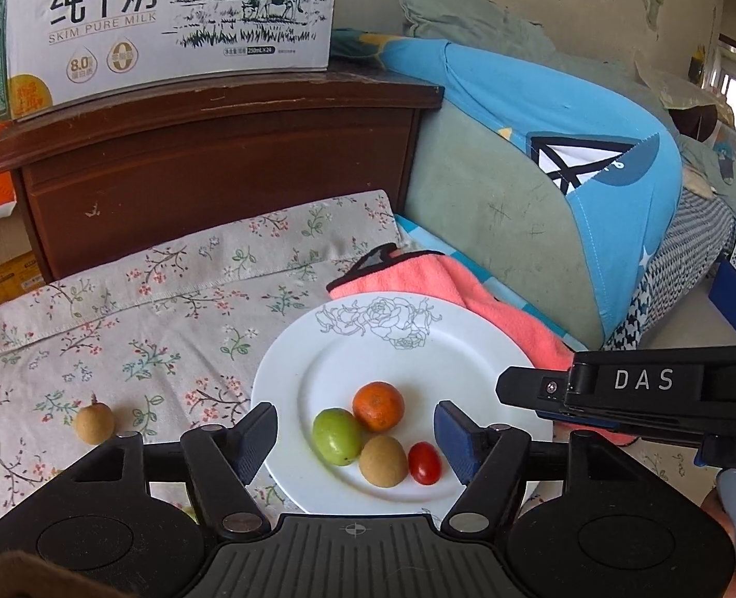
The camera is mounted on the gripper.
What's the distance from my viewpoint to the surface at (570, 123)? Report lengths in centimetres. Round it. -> 30
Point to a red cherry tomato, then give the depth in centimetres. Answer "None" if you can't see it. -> (424, 462), 20 cm
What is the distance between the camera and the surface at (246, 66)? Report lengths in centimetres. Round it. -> 33
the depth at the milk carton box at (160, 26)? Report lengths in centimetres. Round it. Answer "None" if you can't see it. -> 25
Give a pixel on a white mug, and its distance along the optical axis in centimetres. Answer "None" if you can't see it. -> None
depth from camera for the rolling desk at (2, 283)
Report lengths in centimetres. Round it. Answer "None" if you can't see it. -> None
